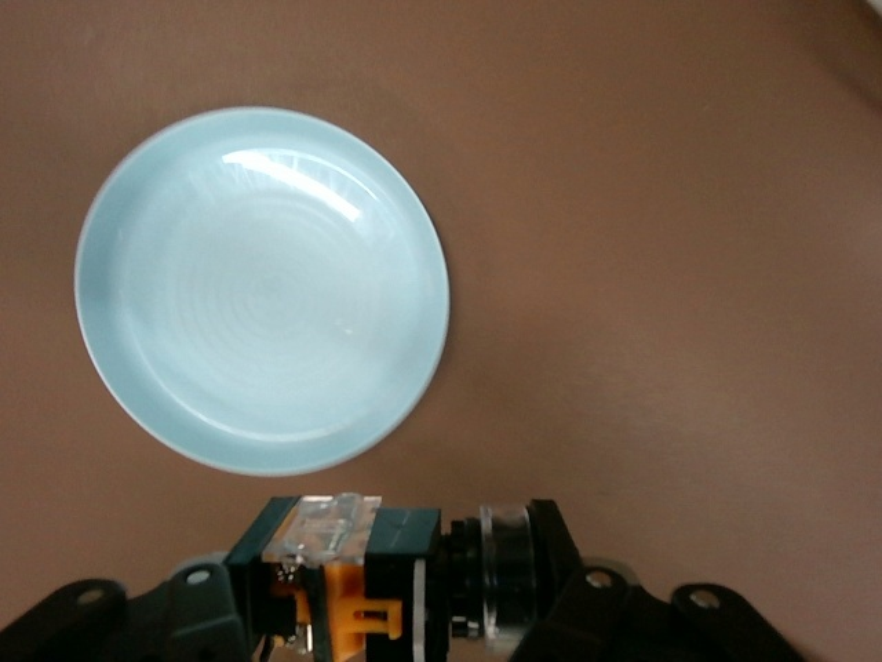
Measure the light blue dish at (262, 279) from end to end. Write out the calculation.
True span ≈ 18.6 cm
Endpoints: (127, 157), (395, 425)
Apparent span = √((395 - 127)² + (425 - 157)²) = 379 px
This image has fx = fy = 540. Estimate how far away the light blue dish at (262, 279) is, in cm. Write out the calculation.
Distance from the camera = focal length · true span / apparent span = 540 · 18.6 / 379 = 26.5 cm
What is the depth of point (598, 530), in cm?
32.3
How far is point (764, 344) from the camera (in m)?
0.313
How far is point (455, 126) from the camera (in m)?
0.281
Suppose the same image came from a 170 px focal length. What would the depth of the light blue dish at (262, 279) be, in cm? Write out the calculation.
Distance from the camera = focal length · true span / apparent span = 170 · 18.6 / 379 = 8.3 cm
